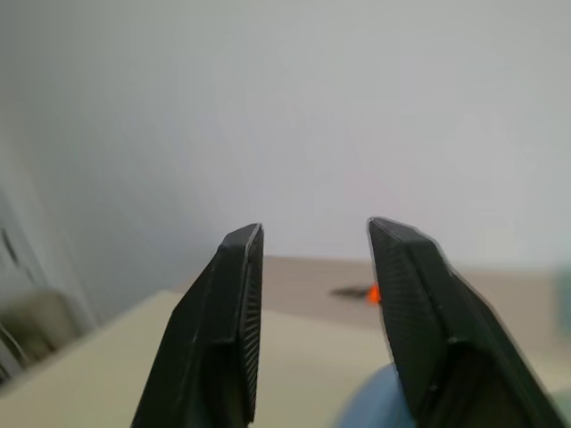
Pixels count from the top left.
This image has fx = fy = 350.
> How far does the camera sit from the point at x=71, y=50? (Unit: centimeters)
About 88.1 centimeters
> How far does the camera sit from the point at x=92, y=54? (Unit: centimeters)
About 85.8 centimeters
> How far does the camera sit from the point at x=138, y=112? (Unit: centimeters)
About 85.7 centimeters
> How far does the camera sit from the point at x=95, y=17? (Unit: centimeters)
About 81.6 centimeters
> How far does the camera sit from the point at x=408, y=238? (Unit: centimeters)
About 7.7 centimeters
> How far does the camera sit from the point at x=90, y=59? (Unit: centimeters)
About 86.4 centimeters
